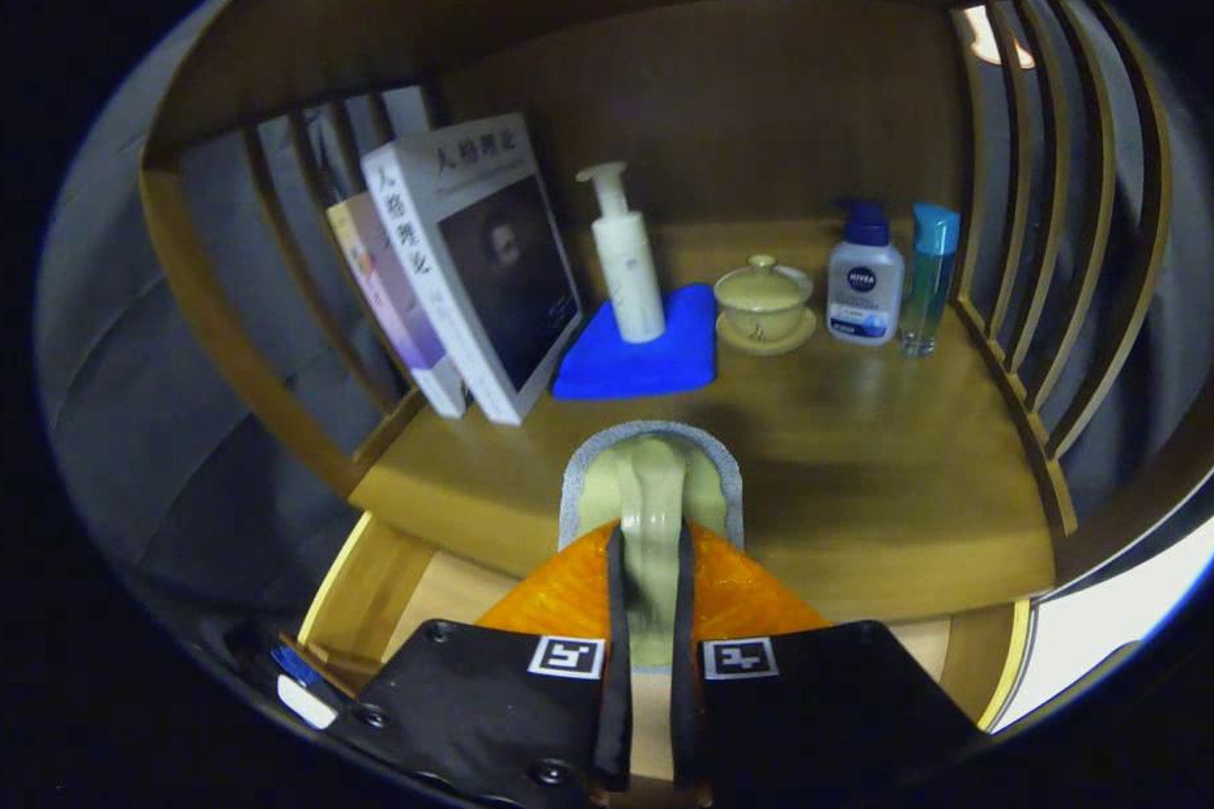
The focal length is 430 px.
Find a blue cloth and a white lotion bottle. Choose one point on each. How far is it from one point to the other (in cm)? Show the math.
Blue cloth: pixel (608, 369), depth ≈ 34.5 cm
White lotion bottle: pixel (620, 229), depth ≈ 32.3 cm
Difference across the image ≈ 12.7 cm
Depth difference = 34.5 − 32.3 = 2.2 cm
Distance = √(difference across the image² + depth difference²) = √(12.7² + 2.2²) = 12.9 cm
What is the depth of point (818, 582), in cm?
18.7
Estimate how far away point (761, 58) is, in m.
0.271
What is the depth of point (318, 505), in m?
0.611
